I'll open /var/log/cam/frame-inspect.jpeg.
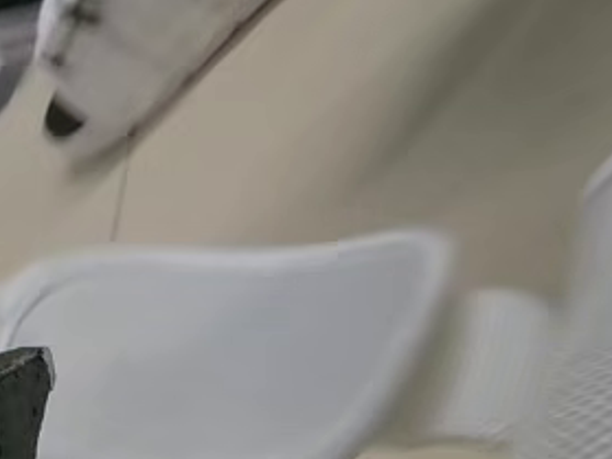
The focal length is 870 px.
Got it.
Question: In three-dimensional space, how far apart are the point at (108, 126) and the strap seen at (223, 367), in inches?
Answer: About 13.1 inches.

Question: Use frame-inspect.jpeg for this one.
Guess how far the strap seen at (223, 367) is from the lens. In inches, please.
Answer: About 5.3 inches.

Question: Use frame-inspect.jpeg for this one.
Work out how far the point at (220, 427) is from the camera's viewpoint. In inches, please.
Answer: About 5.0 inches.

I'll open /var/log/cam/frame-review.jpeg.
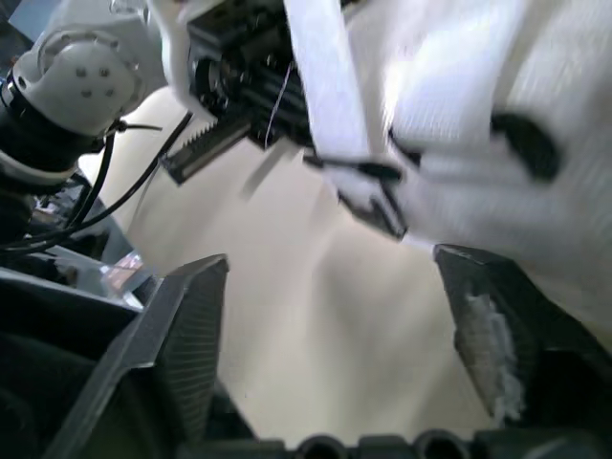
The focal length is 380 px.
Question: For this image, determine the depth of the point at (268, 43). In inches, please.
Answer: About 5.6 inches.

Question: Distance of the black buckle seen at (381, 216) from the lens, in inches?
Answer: About 4.1 inches.

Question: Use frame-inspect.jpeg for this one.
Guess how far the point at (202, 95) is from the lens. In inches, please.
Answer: About 15.5 inches.

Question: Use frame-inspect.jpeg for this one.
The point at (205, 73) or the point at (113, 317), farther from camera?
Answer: The point at (205, 73).

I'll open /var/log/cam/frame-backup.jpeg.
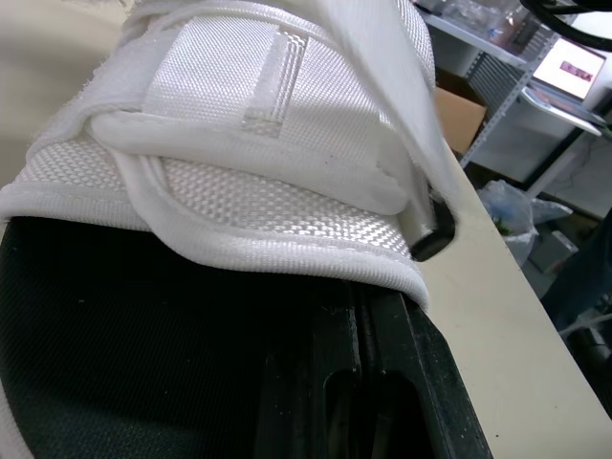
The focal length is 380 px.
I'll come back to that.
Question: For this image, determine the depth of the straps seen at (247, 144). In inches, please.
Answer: About 2.7 inches.

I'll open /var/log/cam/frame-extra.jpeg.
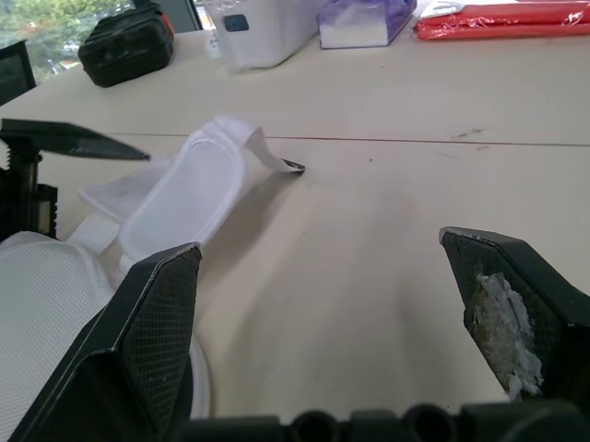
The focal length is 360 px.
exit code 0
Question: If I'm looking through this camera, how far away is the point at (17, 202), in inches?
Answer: About 7.5 inches.

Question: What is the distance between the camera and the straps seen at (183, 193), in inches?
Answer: About 7.7 inches.

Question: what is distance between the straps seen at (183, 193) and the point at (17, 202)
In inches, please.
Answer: About 3.5 inches.

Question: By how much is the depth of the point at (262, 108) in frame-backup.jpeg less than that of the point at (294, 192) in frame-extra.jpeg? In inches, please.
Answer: 6.6 inches.

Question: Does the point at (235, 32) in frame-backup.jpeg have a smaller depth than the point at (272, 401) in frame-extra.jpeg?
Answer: Yes.

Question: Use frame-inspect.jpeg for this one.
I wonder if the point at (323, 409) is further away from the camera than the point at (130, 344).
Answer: No.

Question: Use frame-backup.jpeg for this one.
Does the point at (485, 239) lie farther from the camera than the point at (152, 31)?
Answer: Yes.

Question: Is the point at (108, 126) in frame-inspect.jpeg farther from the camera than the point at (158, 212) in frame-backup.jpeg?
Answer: Yes.

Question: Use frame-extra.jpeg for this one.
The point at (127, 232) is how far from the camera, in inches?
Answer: About 6.8 inches.

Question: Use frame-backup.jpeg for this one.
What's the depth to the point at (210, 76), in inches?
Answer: About 3.0 inches.

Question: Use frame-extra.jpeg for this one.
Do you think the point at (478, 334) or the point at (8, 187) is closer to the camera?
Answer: The point at (478, 334).

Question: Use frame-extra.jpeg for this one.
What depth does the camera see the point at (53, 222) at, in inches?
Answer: About 8.5 inches.

